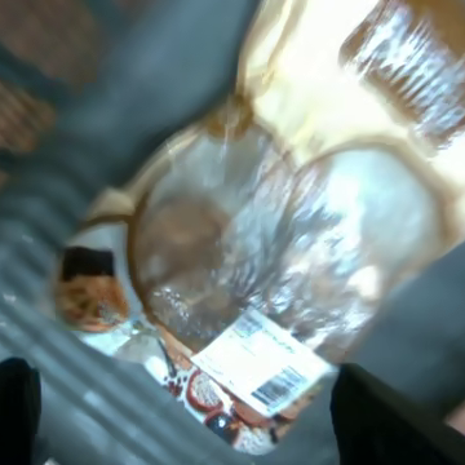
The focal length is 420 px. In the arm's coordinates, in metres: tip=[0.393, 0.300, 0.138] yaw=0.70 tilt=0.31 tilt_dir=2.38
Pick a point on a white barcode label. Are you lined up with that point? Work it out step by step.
White barcode label: pixel (255, 359)
Going straight down, the gripper lands at: (185, 278)
Gap right in the image ≈ 0.031 m
Gap up in the image ≈ -0.034 m
Image right, in the arm's axes = (cos(yaw), sin(yaw)) = (cos(0.70), sin(0.70)) = (0.765, 0.644)
Image up, in the arm's axes = (-sin(yaw), cos(yaw)) = (-0.644, 0.765)
Move = gap right · image right + gap up · image up = 0.031 · (0.765, 0.644) + (-0.034) · (-0.644, 0.765) = (0.046, -0.006) m
Target = tip + move = (0.393, 0.300) + (0.046, -0.006) = (0.439, 0.294) m
Distance to move = √(0.046² + (-0.006)²) = 0.046 m
Lined up (within 0.02 m)? 0.046 ≥ 0.02, so no
